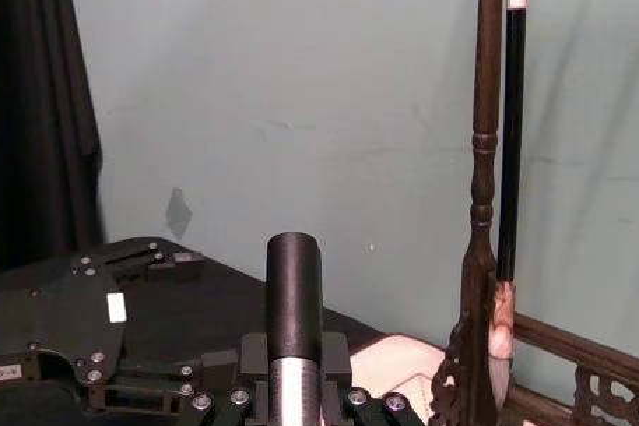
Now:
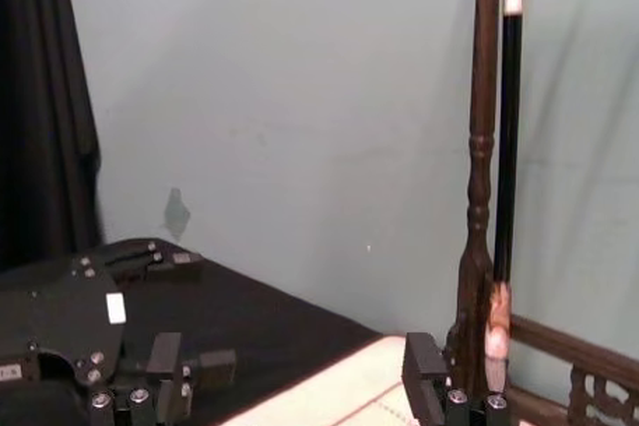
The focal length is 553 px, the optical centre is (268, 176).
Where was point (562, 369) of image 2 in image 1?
[567, 369]
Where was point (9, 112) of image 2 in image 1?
[10, 112]
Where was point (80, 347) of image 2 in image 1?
[80, 346]
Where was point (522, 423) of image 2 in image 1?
[525, 423]
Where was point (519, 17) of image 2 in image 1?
[523, 12]
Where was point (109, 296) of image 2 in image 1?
[110, 295]
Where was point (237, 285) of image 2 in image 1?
[238, 285]
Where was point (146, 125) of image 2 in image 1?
[147, 124]
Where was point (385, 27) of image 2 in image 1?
[387, 25]
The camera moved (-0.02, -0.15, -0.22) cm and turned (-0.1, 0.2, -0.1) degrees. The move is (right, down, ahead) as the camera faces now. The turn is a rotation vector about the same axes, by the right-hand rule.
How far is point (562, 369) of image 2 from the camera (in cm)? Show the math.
Match in image 1: (567, 369)
Lens distortion: small
With the camera's turn undone = (567, 369) rotated by (0.1, -0.2, 0.1) degrees = (564, 368)
Shift in x = 564 - 562 = 2 px, too small to triangulate
Depth: about 36.9 cm
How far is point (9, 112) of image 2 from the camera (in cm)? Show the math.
Match in image 1: (10, 112)
Lens distortion: small
With the camera's turn undone = (10, 112) rotated by (0.1, -0.2, 0.1) degrees = (8, 110)
Shift in y = 110 - 112 = -2 px, too small to triangulate
Depth: about 83.4 cm
